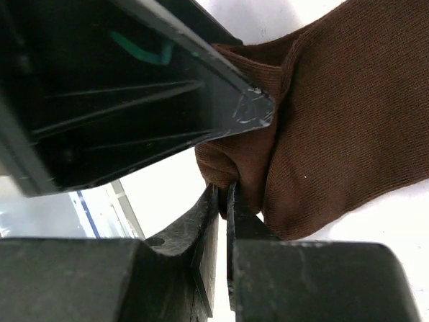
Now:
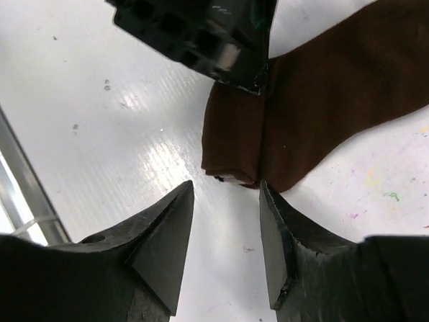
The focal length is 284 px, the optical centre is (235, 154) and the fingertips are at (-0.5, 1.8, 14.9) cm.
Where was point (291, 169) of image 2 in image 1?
[310, 213]
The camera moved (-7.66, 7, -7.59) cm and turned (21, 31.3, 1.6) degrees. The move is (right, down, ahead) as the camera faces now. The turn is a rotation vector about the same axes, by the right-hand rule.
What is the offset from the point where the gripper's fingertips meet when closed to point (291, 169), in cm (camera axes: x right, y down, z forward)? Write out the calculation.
In image 1: (310, 213)
Lens distortion: small
Corrected for the turn = (310, 213) rotated by (-21, -31.3, -1.6) degrees = (152, 340)
Shift in y = 340 - 169 = 171 px
Pixels from centre = 340 - 154 = 186 px
Depth = (focal length * move down - pixels from centre * move ahead) / shift = (284 * 7 - 186 * (-7.59)) / 171 = (1988 - (-1411.74)) / 171 = 3399.74 / 171 = 19.9 cm
Right of the camera = (x - centre x) * depth / focal length = (291 - 235) * 19.9 / 284 = 3.9 cm
Down from the camera = (y - centre y) * depth / focal length = (169 - 154) * 19.9 / 284 = 1.1 cm
Offset = (right, down, depth) - fingertips = (3.9, 1.1, 19.9) - (-0.5, 1.8, 14.9) = (4.4, -0.7, 5.0) cm
Between the fingers? no
